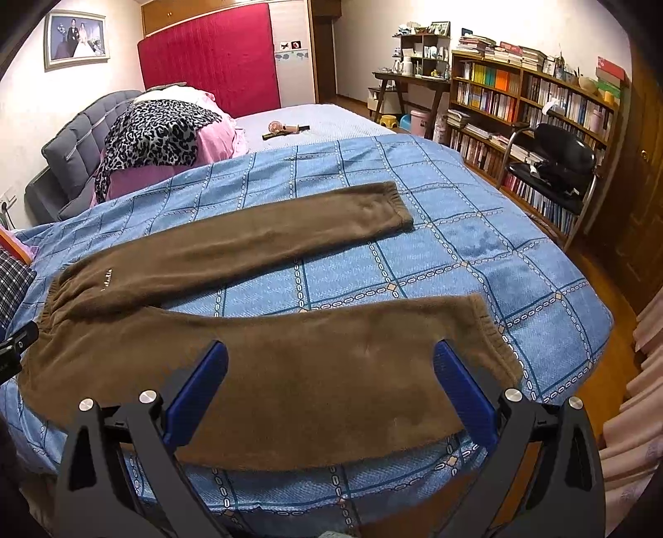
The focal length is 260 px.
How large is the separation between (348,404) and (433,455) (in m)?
0.110

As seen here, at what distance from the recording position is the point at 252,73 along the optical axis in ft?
7.863

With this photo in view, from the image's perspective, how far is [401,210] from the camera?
464 mm

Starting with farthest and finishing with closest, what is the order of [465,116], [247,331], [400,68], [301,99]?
[301,99] > [400,68] > [465,116] > [247,331]

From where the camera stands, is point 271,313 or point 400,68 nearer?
point 271,313

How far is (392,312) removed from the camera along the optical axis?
29.9cm

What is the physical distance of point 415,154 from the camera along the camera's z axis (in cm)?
65.4

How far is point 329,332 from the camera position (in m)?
0.294

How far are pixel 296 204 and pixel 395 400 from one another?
42.2cm

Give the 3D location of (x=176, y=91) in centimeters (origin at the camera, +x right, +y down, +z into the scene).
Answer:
(-116.5, -137.9, 131.3)

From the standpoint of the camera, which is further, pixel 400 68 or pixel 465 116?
pixel 400 68

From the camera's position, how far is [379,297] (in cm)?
34.2

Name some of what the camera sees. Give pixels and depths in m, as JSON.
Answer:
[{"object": "cuff", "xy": [489, 331], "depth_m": 0.254}, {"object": "blue bedspread", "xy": [477, 232], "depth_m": 0.427}]

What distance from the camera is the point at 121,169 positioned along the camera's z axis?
80.0cm

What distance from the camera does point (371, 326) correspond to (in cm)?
29.2

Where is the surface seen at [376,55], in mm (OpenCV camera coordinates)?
(749, -3382, 2853)

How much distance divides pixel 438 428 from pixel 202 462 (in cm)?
25.0

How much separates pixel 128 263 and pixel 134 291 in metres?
0.138
